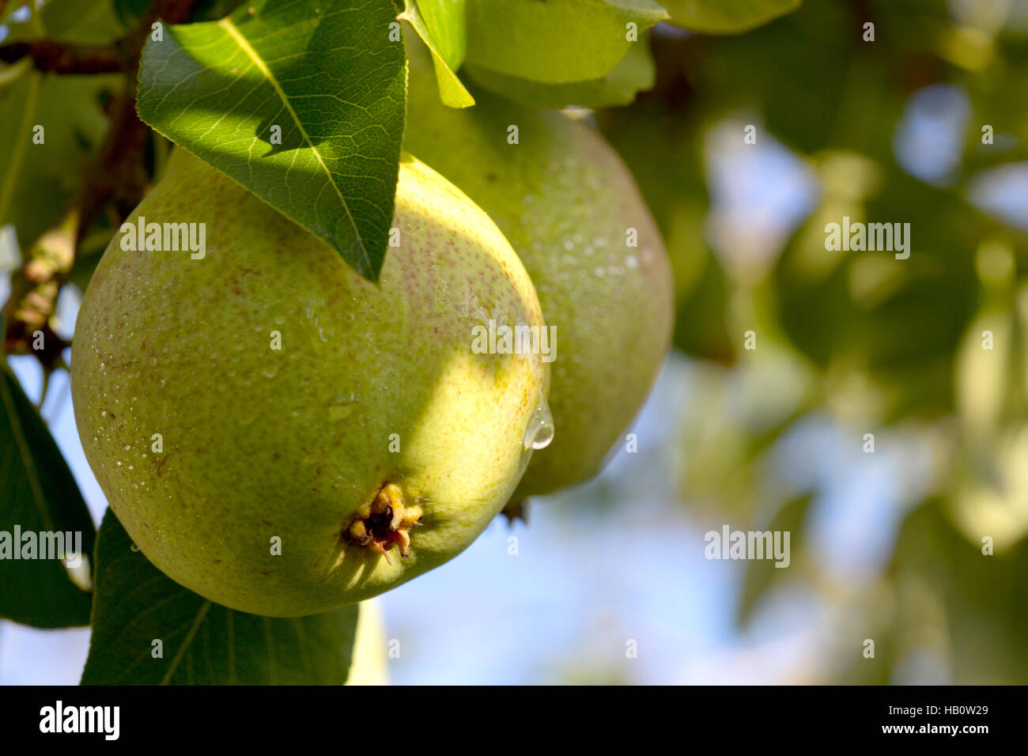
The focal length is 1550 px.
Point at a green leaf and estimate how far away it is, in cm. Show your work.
Location: (199, 632)
Endpoints: (92, 607), (348, 664)
Apparent size = sqrt((348 - 92)**2 + (664 - 607)**2) = 262 px
Physical size ~ 4.8 cm
Distance from the camera = focal length * physical size / apparent size = 1550 * 4.8 / 262 = 28.4 cm
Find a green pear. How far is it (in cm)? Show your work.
Location: (302, 393)
Endpoints: (76, 401), (545, 385)
Apparent size = sqrt((545 - 76)**2 + (401 - 385)**2) = 469 px
Physical size ~ 7.2 cm
Distance from the camera = focal length * physical size / apparent size = 1550 * 7.2 / 469 = 23.8 cm
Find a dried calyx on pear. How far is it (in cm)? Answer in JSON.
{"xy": [384, 523], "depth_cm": 24.1}
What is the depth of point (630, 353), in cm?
30.2
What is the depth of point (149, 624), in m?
0.282
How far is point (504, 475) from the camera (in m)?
0.251
